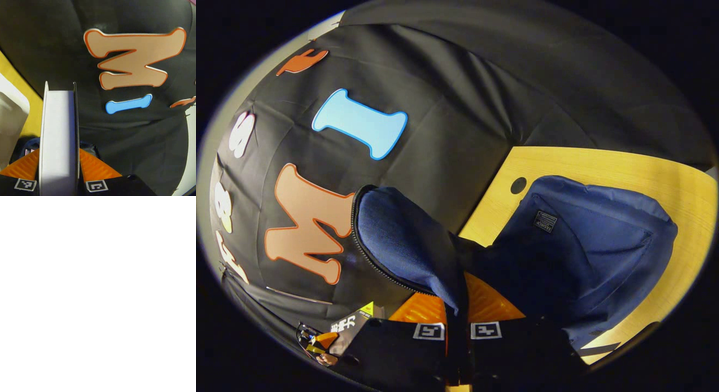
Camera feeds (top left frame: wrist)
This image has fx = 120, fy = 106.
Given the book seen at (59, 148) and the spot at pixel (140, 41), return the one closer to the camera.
The book seen at (59, 148).
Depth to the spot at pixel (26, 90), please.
0.490 m.
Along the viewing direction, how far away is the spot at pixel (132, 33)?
0.276 m.
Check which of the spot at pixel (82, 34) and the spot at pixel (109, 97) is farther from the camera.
The spot at pixel (109, 97).
